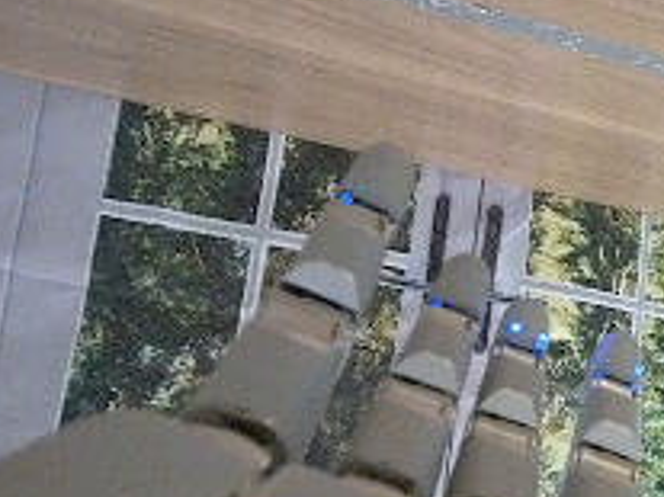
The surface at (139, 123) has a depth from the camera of 673 millimeters.
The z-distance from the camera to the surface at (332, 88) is 542 millimeters.
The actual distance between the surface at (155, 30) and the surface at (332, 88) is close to 105 millimeters.
